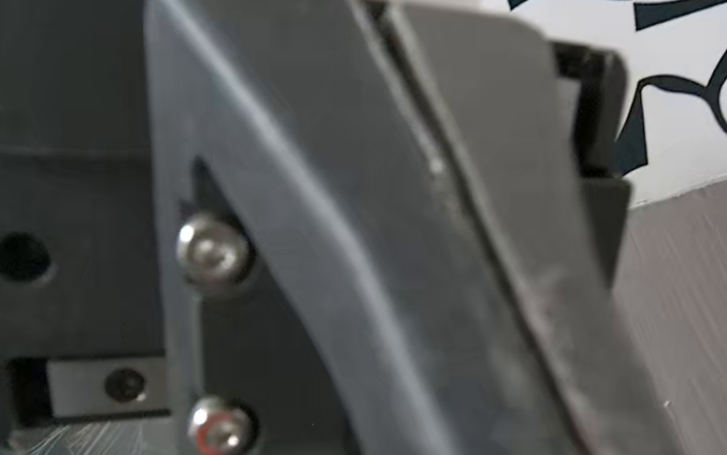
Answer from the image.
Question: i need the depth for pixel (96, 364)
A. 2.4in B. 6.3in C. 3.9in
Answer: C

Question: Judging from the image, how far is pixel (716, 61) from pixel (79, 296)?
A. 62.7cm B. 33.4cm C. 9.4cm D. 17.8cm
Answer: A

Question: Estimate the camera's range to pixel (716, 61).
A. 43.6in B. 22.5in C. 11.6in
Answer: B

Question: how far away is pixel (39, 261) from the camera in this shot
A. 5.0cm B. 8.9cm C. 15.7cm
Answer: B

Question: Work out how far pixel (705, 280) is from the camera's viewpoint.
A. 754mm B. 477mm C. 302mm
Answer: B

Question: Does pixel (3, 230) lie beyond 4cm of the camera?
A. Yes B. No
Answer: A

